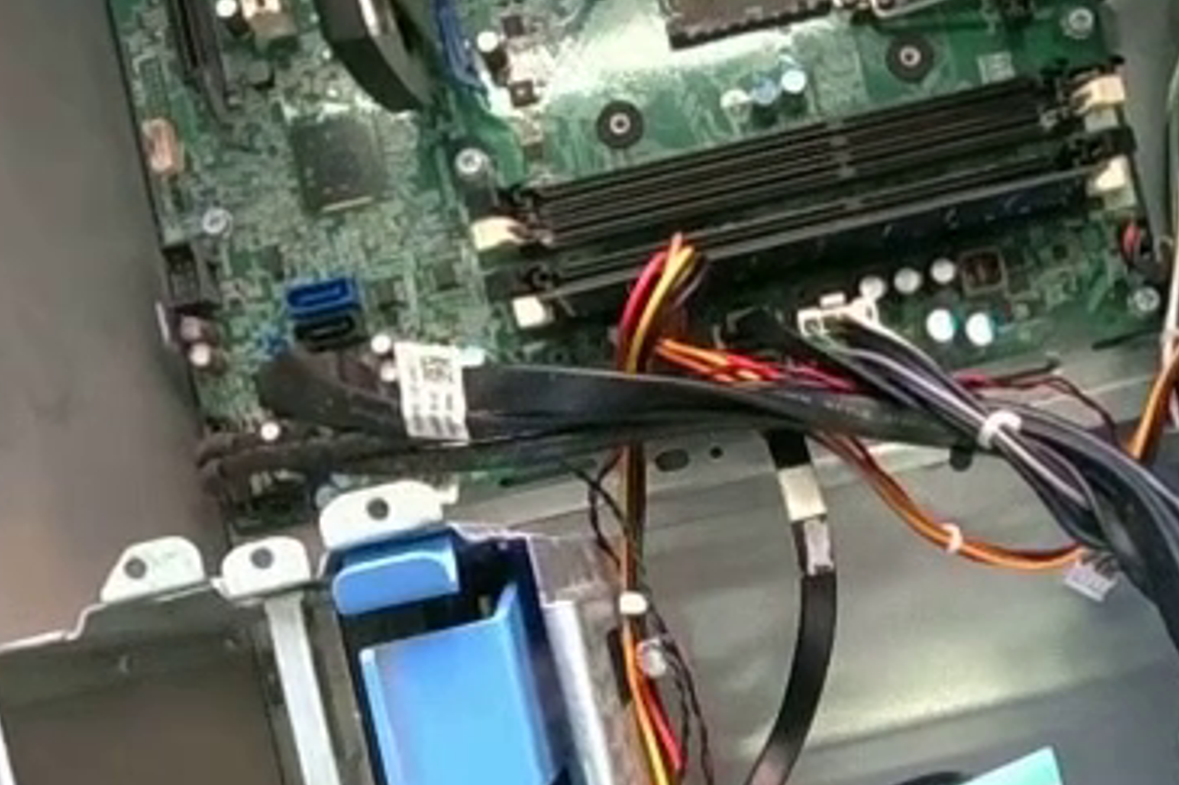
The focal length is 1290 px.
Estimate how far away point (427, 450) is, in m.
0.26
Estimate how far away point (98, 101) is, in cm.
31.1
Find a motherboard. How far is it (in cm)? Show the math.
Position in the image: (479, 27)
Edges: (133, 100), (1105, 10)
Span in the image = sqrt((1105 - 133)^2 + (100 - 10)^2) = 976 px
Physical span ≈ 24.6 cm
Depth = focal length * physical span / span in the image = 1290 * 24.6 / 976 = 32.5 cm
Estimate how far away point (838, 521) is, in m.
0.34
